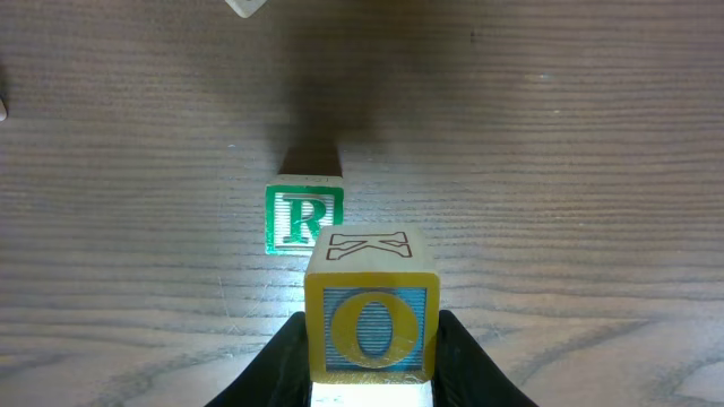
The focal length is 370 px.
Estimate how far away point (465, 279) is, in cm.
18.5
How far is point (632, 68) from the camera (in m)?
0.17
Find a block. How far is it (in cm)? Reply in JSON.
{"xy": [370, 278], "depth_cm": 7.9}
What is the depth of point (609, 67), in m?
0.17
